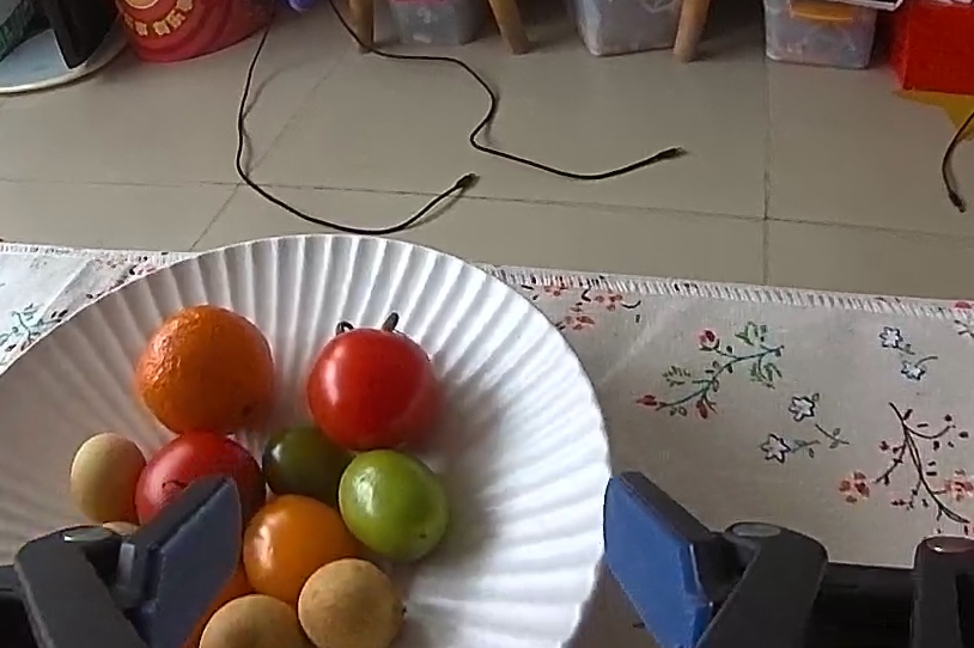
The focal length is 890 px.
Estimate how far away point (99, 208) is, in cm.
104.2
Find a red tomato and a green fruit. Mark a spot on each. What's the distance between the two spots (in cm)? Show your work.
Red tomato: at (371, 380), depth ≈ 23.9 cm
Green fruit: at (391, 499), depth ≈ 21.8 cm
Offset in the image plane ≈ 2.8 cm
Depth offset = 23.9 - 21.8 = 2.1 cm
Distance = √(offset in the image plane² + depth offset²) = √(2.8² + 2.1²) = 3.5 cm
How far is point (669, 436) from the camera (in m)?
0.266
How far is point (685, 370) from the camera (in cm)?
28.1
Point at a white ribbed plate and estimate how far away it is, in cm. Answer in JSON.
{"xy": [518, 445], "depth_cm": 23.3}
